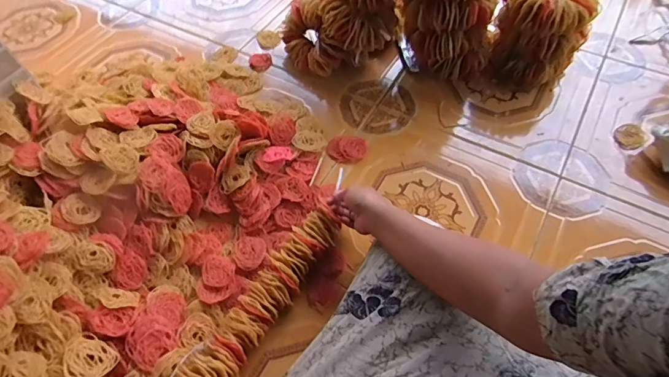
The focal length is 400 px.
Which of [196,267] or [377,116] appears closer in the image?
[196,267]

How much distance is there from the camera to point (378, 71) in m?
1.047

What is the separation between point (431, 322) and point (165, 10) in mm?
1136

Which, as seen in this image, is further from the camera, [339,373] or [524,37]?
[524,37]

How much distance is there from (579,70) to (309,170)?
686 mm

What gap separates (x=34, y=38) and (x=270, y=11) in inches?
26.04

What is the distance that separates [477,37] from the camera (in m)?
0.857

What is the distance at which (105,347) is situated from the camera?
57.7 cm

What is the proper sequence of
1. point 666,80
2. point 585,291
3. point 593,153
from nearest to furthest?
point 585,291 < point 593,153 < point 666,80

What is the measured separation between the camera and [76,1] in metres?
1.228

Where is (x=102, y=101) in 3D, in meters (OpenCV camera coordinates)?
(-0.475, -0.179, 0.827)

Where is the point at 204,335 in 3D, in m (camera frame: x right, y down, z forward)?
(-0.204, 0.231, 0.636)

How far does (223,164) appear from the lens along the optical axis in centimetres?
76.1

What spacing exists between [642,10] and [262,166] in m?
1.040

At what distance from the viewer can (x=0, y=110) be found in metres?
0.648

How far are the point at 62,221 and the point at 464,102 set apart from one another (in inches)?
32.43

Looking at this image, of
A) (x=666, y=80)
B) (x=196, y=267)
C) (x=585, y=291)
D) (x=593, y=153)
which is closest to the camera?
(x=585, y=291)

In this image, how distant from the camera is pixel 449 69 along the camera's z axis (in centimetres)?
90.7

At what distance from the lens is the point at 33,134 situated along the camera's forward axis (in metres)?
0.702

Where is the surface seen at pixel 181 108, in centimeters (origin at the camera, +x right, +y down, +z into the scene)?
(-30.6, -16.0, 81.1)

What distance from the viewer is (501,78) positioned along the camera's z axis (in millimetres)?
925

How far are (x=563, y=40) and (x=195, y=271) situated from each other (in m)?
0.837

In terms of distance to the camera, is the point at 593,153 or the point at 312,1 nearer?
the point at 593,153
